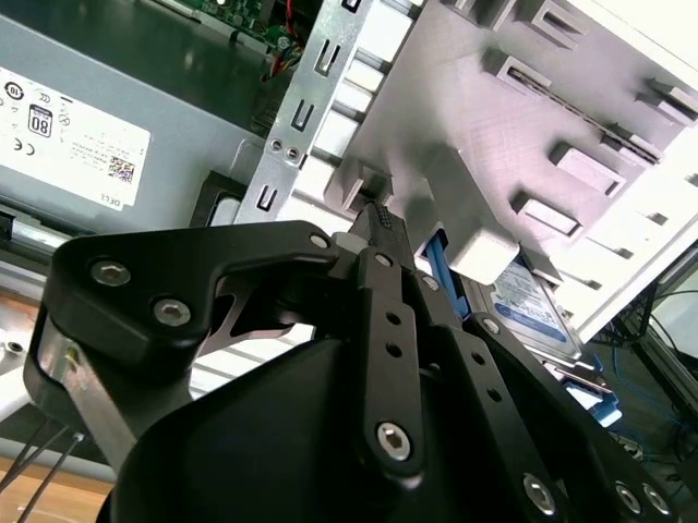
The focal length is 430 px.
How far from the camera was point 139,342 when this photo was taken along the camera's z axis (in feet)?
0.223

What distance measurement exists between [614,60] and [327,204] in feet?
0.757

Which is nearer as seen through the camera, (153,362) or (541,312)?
(153,362)

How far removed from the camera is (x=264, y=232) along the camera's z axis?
10.7 centimetres

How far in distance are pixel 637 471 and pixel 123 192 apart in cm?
20.2

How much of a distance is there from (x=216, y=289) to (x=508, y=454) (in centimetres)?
6.2

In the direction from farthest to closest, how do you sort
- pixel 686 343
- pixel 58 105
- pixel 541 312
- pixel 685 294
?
pixel 686 343 > pixel 685 294 > pixel 541 312 > pixel 58 105

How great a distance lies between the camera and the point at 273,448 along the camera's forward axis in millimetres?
62

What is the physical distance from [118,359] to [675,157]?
413 mm

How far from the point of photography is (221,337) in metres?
0.098

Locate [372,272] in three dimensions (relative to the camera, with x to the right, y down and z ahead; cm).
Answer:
(0.6, 0.4, 11.3)

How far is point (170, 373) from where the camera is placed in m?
0.073

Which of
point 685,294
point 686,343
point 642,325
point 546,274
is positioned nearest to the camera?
point 546,274

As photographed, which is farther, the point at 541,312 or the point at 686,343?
the point at 686,343

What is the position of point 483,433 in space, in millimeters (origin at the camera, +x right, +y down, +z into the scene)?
(23, 30, 74)

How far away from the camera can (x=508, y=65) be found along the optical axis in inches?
10.93

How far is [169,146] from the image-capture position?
179mm

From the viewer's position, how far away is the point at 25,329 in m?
0.420

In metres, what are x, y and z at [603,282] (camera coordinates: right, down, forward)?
(0.243, 0.023, 0.407)

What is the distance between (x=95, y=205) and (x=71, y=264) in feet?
0.461

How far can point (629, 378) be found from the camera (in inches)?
63.89

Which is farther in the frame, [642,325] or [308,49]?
[642,325]

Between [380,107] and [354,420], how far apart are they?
0.287 metres
